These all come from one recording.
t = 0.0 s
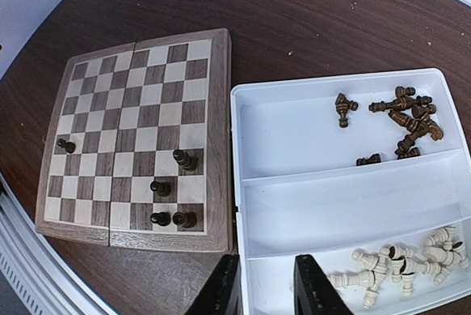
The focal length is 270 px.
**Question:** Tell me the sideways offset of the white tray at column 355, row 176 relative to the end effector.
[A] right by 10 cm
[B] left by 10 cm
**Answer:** A

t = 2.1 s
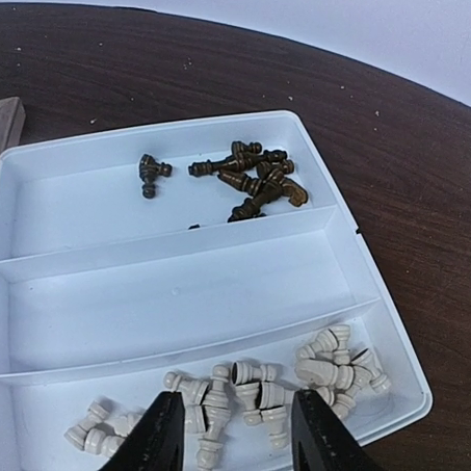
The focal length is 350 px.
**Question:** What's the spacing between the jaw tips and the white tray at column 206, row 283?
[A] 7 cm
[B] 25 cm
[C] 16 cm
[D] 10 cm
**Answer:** C

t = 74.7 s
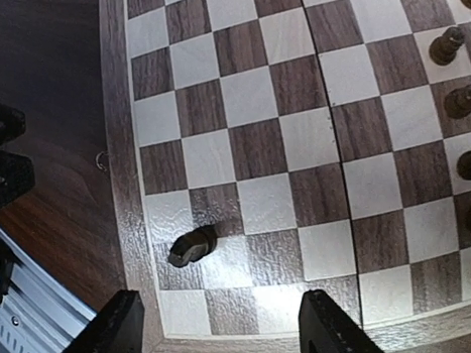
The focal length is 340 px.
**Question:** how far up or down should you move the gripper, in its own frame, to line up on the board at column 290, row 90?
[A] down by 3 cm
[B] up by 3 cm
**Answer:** B

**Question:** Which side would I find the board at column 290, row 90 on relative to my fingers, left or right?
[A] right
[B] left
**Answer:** A

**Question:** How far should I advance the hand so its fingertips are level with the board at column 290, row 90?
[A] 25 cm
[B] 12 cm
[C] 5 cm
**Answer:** B

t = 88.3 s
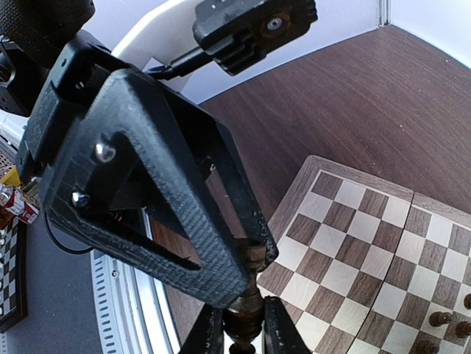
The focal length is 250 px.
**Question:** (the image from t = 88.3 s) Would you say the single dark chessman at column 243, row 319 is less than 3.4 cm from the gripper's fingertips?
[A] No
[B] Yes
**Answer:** B

